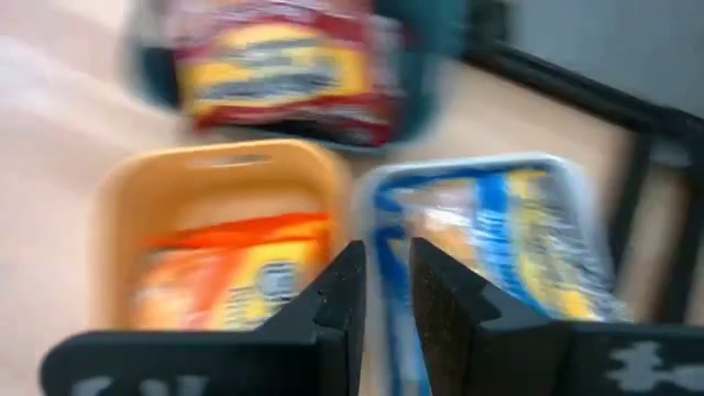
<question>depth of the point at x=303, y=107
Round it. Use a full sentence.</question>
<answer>The z-distance from the camera to the point at x=303, y=107 is 9 inches.</answer>
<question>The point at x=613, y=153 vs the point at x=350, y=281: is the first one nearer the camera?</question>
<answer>no</answer>
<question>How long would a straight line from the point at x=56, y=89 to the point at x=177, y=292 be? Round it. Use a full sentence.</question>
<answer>In the real scene, the point at x=56, y=89 and the point at x=177, y=292 are separated by 9 inches, point to point.</answer>
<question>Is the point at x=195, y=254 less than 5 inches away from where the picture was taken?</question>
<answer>no</answer>
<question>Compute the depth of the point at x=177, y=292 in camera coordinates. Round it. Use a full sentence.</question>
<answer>The distance from the camera to the point at x=177, y=292 is 8 inches.</answer>
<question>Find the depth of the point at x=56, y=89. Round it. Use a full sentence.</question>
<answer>The point at x=56, y=89 appears at a camera distance of 11 inches.</answer>
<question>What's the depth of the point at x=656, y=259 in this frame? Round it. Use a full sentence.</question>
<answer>From the lens, the point at x=656, y=259 is about 12 inches away.</answer>
